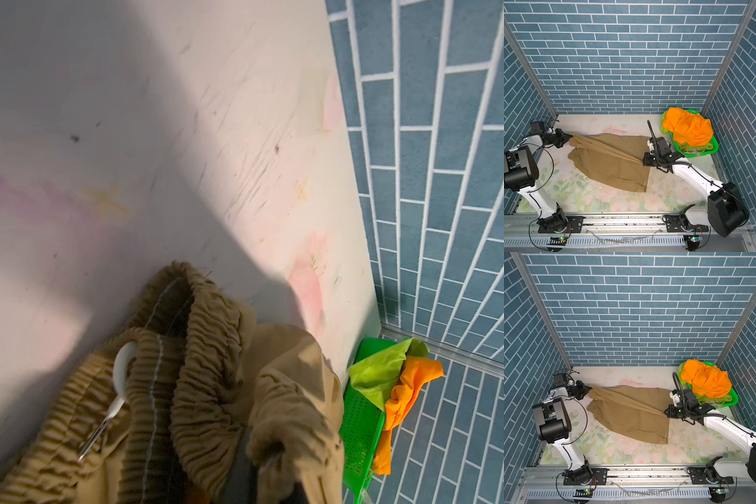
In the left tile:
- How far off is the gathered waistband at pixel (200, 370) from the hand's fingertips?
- Approx. 50 mm
